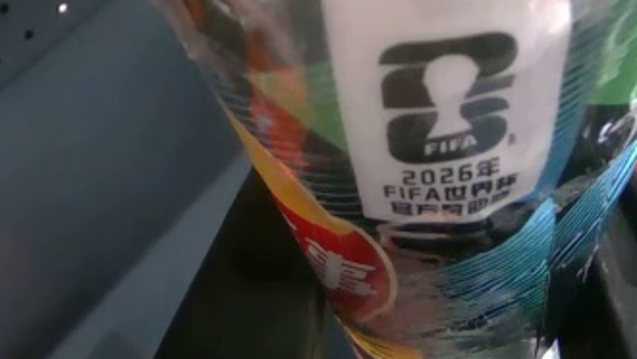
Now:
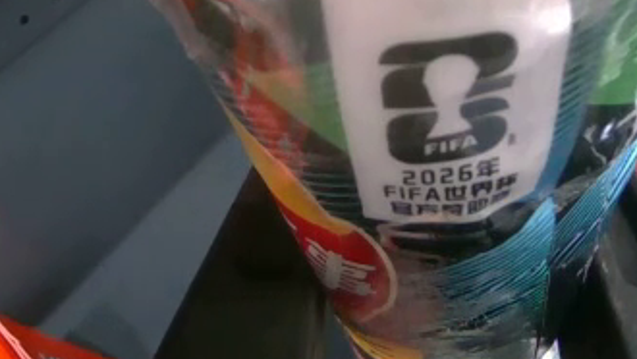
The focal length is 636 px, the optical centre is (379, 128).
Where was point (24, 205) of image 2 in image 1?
[30, 229]
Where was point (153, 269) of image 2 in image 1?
[163, 296]
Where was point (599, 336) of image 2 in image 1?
on the gripper
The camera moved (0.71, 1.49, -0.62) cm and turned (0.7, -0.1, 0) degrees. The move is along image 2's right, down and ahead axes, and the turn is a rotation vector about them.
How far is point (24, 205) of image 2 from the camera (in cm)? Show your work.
In image 1: (30, 229)
Lens distortion: small
Corrected for the turn = (30, 229) rotated by (-0.7, 0.1, 0) degrees = (31, 237)
Parallax in y = 237 - 205 = 32 px
Pixels from centre = 237 - 128 = 109 px
Depth = (focal length * move down - pixels from centre * move ahead) / parallax = (636 * 1.49 - 109 * (-0.62)) / 32 = (947.64 - (-67.58)) / 32 = 1015.22 / 32 = 31.7 cm
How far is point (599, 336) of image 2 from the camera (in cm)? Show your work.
In image 1: it moves with the camera, so can't triangulate
Depth: about 7.3 cm
